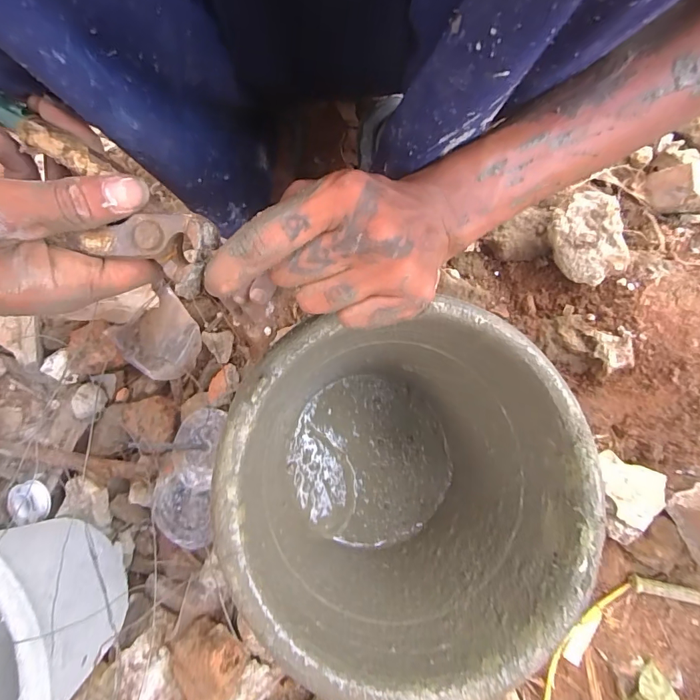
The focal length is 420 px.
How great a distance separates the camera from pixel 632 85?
0.768ft

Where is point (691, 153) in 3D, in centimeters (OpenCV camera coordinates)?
(36.9, -21.6, 45.3)

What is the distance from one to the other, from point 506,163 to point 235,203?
8.15 inches

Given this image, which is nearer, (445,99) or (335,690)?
(445,99)

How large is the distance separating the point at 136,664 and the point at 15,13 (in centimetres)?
58.4

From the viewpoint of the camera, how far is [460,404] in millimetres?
453

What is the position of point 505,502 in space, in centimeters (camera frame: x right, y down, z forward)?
(14.3, 13.9, 40.6)

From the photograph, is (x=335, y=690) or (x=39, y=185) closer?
(x=39, y=185)

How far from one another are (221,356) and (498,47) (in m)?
0.457

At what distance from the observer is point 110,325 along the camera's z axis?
0.526 meters

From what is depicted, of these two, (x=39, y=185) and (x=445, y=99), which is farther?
(x=445, y=99)

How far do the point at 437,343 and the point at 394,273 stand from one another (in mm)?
195

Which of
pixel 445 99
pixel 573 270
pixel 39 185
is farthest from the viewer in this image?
pixel 573 270

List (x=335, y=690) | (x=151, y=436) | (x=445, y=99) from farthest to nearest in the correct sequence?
(x=151, y=436) → (x=335, y=690) → (x=445, y=99)

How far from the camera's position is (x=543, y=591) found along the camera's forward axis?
1.085 ft

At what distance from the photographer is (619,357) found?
18.29 inches

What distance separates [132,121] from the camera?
7.71 inches

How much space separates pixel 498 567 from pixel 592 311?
0.279 metres

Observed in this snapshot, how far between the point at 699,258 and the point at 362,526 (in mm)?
468

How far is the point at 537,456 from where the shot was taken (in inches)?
14.96

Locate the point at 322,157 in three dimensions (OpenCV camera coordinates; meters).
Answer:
(-0.038, -0.262, 0.542)

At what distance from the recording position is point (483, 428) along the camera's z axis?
43.7 cm

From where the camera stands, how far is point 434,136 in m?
0.217
